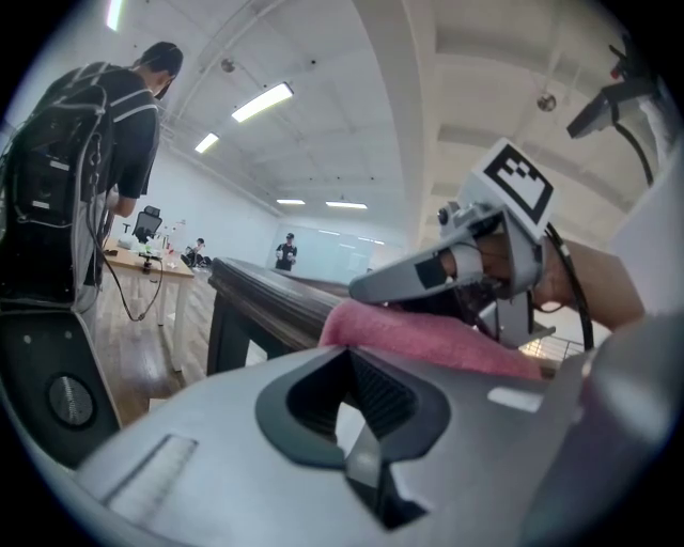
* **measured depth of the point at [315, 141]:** 303 centimetres.
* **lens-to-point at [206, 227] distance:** 384 centimetres.
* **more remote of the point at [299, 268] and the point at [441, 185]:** The point at [299, 268].
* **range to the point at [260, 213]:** 550 centimetres.
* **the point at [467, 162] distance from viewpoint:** 228 centimetres.
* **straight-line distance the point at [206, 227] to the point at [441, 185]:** 634 centimetres.
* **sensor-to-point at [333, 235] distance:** 529 centimetres.
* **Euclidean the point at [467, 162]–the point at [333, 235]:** 410 centimetres.
